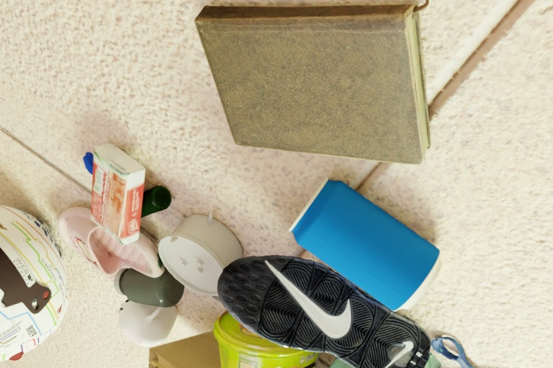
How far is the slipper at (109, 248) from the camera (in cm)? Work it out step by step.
Opposite edges: (57, 222), (163, 272)
True size across the view ≈ 17.4 cm
Size in the image = √((163 - 57)² + (272 - 222)²) = 117 px
Focal length ≈ 730 px
Depth = focal length × true size / size in the image = 730 × 17.4 / 117 = 108.6 cm
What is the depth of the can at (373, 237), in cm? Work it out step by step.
Opposite edges: (307, 204), (426, 287)
True size across the view ≈ 15.0 cm
Size in the image = √((426 - 307)² + (287 - 204)²) = 145 px
Depth = focal length × true size / size in the image = 730 × 15.0 / 145 = 75.5 cm
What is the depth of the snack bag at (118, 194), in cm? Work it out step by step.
Opposite edges: (119, 148), (116, 238)
True size across the view ≈ 11.8 cm
Size in the image = √((119 - 116)² + (238 - 148)²) = 90 px
Depth = focal length × true size / size in the image = 730 × 11.8 / 90 = 95.7 cm
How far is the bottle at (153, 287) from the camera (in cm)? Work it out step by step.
Opposite edges: (114, 285), (184, 287)
True size across the view ≈ 10.7 cm
Size in the image = √((184 - 114)² + (287 - 285)²) = 70 px
Depth = focal length × true size / size in the image = 730 × 10.7 / 70 = 111.6 cm
